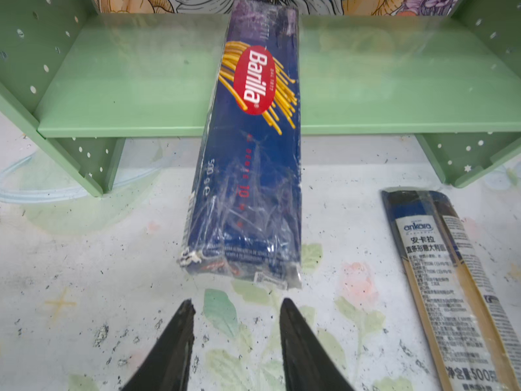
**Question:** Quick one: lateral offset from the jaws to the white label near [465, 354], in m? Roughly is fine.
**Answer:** Right by 0.21 m.

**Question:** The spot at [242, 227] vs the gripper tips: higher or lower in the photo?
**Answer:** Higher.

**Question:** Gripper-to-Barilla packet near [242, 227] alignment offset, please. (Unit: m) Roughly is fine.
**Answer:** Right by 0.00 m, then up by 0.02 m.

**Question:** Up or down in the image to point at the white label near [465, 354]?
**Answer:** Down.

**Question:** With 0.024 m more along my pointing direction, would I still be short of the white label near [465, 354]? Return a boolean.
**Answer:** True

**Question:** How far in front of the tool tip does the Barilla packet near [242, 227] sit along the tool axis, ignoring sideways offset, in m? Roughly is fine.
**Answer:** Around 0.03 m.

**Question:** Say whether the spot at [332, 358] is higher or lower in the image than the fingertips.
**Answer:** Lower.

